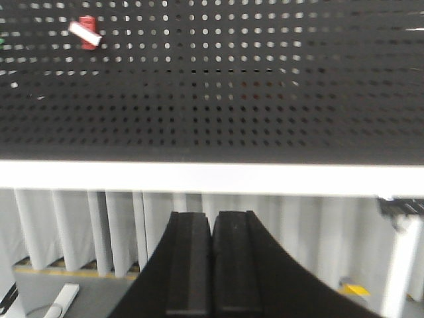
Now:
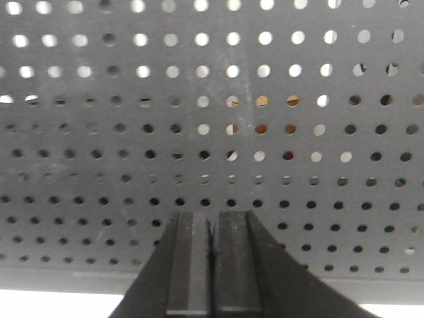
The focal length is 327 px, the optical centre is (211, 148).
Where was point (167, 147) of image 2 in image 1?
[204, 79]
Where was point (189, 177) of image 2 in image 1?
[214, 93]
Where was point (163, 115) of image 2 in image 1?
[204, 64]
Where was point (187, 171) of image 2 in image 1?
[213, 90]
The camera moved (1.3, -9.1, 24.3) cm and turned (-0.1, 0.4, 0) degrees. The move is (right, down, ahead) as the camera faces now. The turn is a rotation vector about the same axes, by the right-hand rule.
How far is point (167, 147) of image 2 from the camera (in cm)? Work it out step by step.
In image 1: (204, 79)
Lens distortion: small
With the camera's turn undone = (204, 79) rotated by (0.1, -0.4, 0) degrees = (202, 78)
Parallax in y = 78 - 147 = -69 px
Pixels from centre = 78 - 148 = -70 px
Depth = (focal length * move down - pixels from centre * move ahead) / parallax = (327 * (-9.1) - (-70) * 24.3) / (-69) = (-2975.7 - (-1701)) / (-69) = -1274.7 / (-69) = 18.5 cm
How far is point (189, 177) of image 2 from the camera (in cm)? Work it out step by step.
In image 1: (214, 93)
Lens distortion: small
With the camera's turn undone = (214, 93) rotated by (0.1, -0.4, 0) degrees = (212, 92)
Parallax in y = 92 - 177 = -85 px
Pixels from centre = 92 - 148 = -56 px
Depth = (focal length * move down - pixels from centre * move ahead) / parallax = (327 * (-9.1) - (-56) * 24.3) / (-85) = (-2975.7 - (-1360.8)) / (-85) = -1614.9 / (-85) = 19.0 cm
